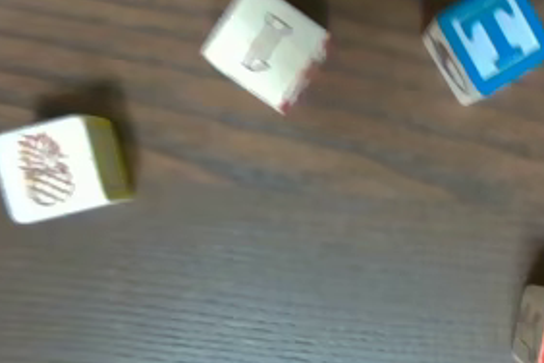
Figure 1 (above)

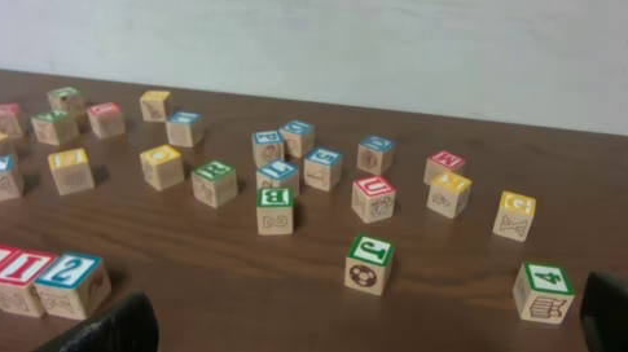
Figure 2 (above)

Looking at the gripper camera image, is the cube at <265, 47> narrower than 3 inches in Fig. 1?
yes
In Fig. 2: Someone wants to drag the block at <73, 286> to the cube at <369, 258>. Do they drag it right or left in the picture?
right
